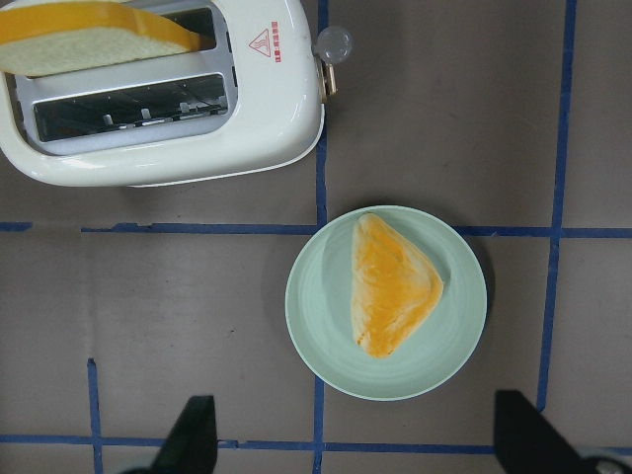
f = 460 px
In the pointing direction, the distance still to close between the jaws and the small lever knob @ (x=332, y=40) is 6.3 inches.
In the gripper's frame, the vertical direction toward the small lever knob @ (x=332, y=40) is up.
